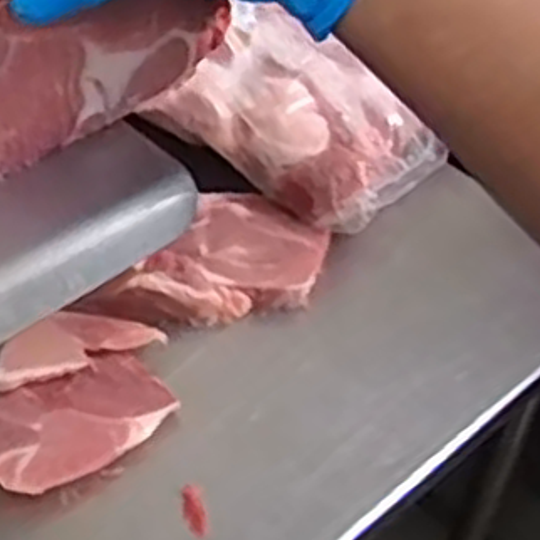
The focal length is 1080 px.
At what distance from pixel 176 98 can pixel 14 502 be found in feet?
1.262

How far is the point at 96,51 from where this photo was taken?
442 millimetres

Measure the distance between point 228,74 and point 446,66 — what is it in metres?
0.579

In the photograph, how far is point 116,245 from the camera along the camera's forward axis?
0.432m

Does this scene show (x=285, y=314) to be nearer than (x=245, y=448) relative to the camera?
No

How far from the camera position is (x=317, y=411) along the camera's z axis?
0.862 metres

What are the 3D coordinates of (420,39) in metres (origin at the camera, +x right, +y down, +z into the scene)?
(0.056, -0.087, 0.408)

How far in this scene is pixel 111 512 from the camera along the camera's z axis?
766mm

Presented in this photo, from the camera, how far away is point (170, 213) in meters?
0.445

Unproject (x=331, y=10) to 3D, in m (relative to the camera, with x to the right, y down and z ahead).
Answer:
(0.023, -0.099, 0.410)

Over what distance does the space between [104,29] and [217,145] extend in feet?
1.715

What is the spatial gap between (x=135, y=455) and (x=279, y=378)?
14.3cm

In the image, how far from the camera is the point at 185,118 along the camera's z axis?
3.107 feet

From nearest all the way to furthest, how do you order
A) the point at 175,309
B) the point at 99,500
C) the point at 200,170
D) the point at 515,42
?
the point at 515,42 < the point at 99,500 < the point at 175,309 < the point at 200,170

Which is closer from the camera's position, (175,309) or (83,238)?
(83,238)

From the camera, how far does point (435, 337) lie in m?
0.922

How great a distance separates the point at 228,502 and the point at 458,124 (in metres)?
0.432

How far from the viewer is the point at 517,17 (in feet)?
1.324

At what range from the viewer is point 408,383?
2.914 feet

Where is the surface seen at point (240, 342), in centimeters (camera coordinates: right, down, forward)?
(-2.5, 6.0, 89.6)

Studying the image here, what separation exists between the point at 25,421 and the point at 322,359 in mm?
251

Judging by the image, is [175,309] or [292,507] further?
[175,309]

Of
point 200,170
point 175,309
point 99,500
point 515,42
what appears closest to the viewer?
point 515,42
